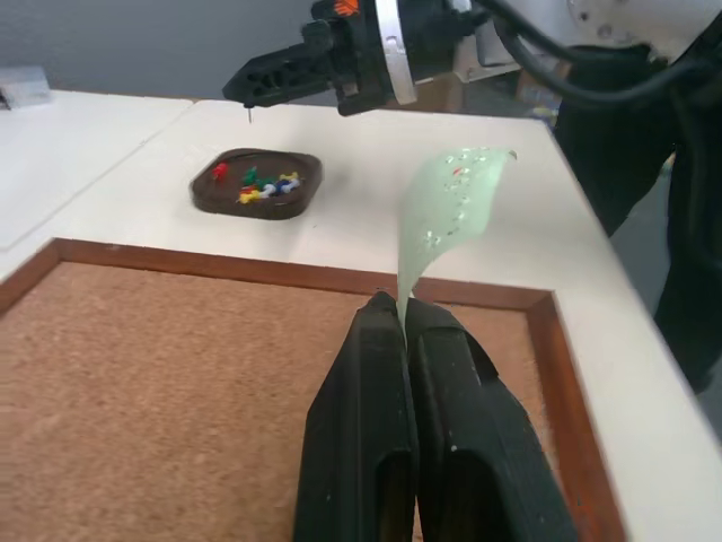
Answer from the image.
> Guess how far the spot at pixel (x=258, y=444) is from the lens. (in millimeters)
170 mm
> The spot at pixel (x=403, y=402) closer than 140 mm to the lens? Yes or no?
Yes
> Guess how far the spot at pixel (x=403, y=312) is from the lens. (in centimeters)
8.4 cm
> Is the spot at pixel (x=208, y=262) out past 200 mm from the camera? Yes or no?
Yes
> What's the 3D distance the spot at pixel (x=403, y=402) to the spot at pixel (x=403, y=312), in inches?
1.0 in
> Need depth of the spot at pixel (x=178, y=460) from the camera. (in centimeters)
16.4 cm
